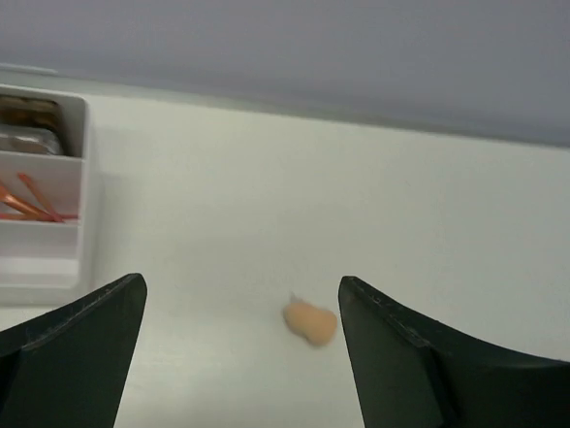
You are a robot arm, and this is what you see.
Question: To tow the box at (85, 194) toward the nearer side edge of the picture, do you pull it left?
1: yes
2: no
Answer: 1

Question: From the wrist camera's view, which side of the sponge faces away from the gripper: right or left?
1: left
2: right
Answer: 2

